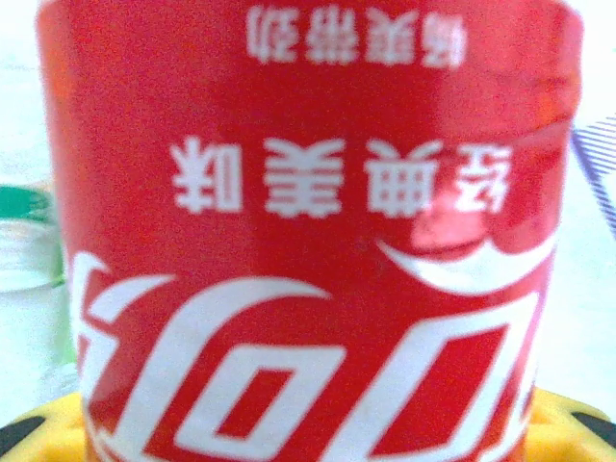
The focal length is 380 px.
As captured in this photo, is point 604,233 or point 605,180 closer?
point 604,233

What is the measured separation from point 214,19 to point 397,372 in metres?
0.052

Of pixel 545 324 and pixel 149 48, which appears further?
pixel 545 324

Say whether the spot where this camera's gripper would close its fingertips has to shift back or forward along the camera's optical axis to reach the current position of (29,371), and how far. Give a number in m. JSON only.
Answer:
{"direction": "forward", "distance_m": 0.115}

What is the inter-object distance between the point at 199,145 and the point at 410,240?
0.102ft

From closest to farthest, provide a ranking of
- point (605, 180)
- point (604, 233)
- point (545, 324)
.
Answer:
point (545, 324)
point (604, 233)
point (605, 180)

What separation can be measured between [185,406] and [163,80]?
45mm

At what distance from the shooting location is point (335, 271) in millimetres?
51

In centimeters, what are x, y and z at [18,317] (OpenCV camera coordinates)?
(-16.2, 4.8, 21.3)

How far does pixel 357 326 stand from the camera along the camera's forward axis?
5.2cm

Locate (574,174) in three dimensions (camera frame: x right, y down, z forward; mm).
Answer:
(398, -84, 548)

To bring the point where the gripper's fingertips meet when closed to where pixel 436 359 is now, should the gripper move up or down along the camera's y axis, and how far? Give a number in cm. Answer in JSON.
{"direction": "up", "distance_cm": 1.7}

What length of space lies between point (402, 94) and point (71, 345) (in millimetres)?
242

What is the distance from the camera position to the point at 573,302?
446mm

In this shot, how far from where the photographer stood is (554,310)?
42.7cm

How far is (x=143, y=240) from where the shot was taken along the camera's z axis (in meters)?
0.053

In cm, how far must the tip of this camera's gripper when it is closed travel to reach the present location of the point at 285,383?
4.3

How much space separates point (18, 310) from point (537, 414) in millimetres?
253

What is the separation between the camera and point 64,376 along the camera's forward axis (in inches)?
8.42

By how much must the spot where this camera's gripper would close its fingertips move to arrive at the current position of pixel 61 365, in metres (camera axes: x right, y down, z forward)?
(-0.140, 0.041, 0.122)

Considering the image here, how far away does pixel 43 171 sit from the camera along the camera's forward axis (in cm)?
20.7

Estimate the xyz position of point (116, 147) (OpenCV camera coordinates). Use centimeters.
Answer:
(-2.6, -1.2, 5.2)

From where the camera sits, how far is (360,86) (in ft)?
0.157

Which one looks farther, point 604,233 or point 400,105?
point 604,233

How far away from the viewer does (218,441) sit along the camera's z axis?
0.175ft

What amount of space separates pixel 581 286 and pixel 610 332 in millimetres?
65

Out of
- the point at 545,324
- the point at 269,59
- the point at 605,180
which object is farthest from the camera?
the point at 605,180
